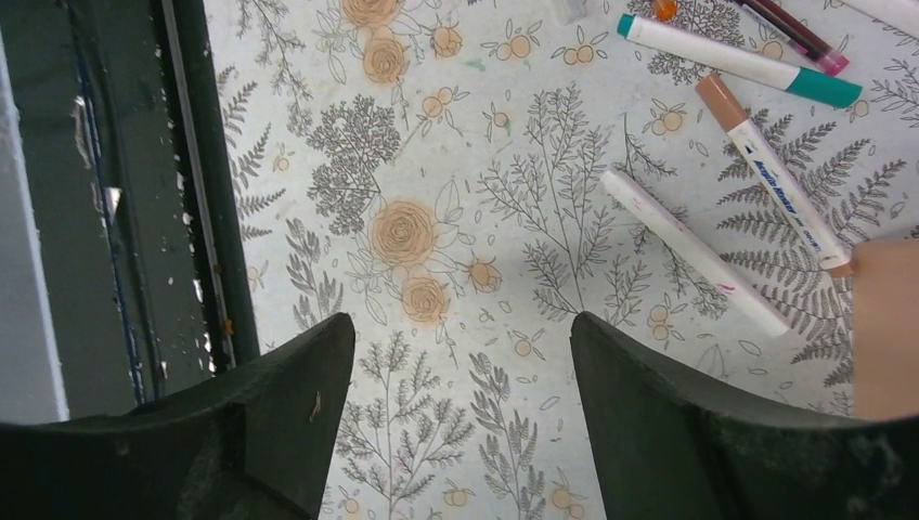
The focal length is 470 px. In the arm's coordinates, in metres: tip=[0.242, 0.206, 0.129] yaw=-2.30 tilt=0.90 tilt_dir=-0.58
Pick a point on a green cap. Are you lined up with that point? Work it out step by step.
Green cap: at (815, 86)
Where the gripper would land if lowered straight down: (503, 298)
Error right in the picture ≈ 0.158 m
Error up in the picture ≈ 0.108 m
Picture right, in the arm's axes = (cos(yaw), sin(yaw)) = (cos(-2.30), sin(-2.30)) = (-0.666, -0.746)
Picture up, in the arm's axes = (-sin(yaw), cos(yaw)) = (0.746, -0.666)
Move = error right × picture right + error up × picture up = 0.158 × (-0.666, -0.746) + 0.108 × (0.746, -0.666) = (-0.025, -0.190) m
New position = tip + move = (0.242, 0.206) + (-0.025, -0.190) = (0.217, 0.016) m
Distance to move = √((-0.025)² + (-0.190)²) = 0.192 m
Lined up (within 0.02 m)? 0.192 ≥ 0.02, so no
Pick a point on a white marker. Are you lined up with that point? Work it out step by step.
White marker: at (633, 197)
Where the gripper would land if lowered straight down: (503, 298)
Error right in the picture ≈ 0.070 m
Error up in the picture ≈ 0.054 m
Picture right, in the arm's axes = (cos(yaw), sin(yaw)) = (cos(-2.30), sin(-2.30)) = (-0.666, -0.746)
Picture up, in the arm's axes = (-sin(yaw), cos(yaw)) = (0.746, -0.666)
Move = error right × picture right + error up × picture up = 0.070 × (-0.666, -0.746) + 0.054 × (0.746, -0.666) = (-0.006, -0.088) m
New position = tip + move = (0.242, 0.206) + (-0.006, -0.088) = (0.236, 0.118) m
Distance to move = √((-0.006)² + (-0.088)²) = 0.088 m
Lined up (within 0.02 m)? 0.088 ≥ 0.02, so no
